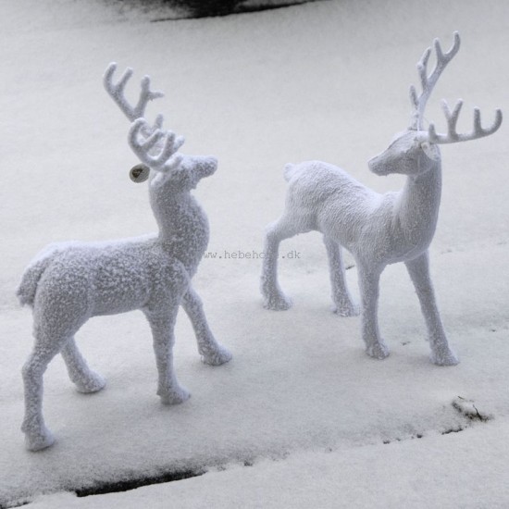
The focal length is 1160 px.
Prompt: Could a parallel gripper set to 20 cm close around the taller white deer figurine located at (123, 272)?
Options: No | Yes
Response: Yes

